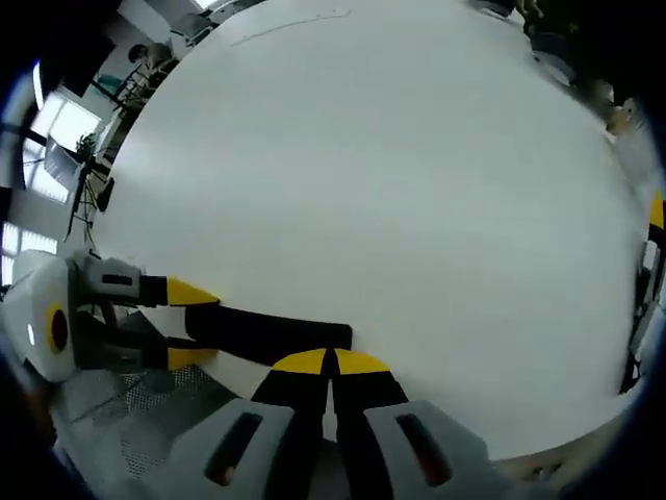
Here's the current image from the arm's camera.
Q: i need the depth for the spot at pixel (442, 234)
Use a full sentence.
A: The spot at pixel (442, 234) appears at a camera distance of 133 millimeters.
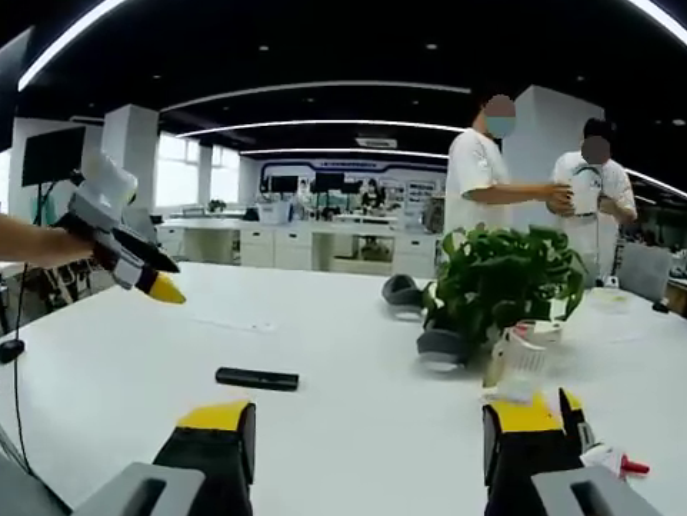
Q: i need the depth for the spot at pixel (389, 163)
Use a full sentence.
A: The spot at pixel (389, 163) appears at a camera distance of 4444 millimeters.
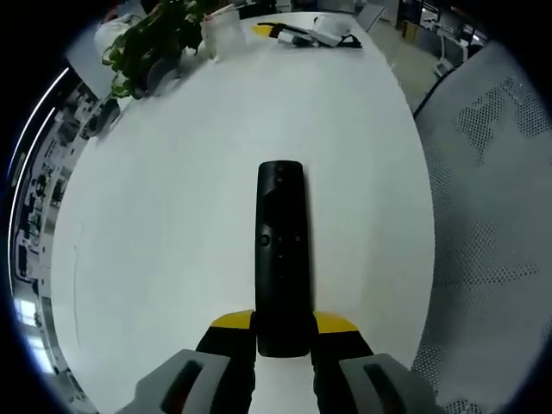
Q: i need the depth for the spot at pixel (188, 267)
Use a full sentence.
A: The spot at pixel (188, 267) appears at a camera distance of 146 millimeters.
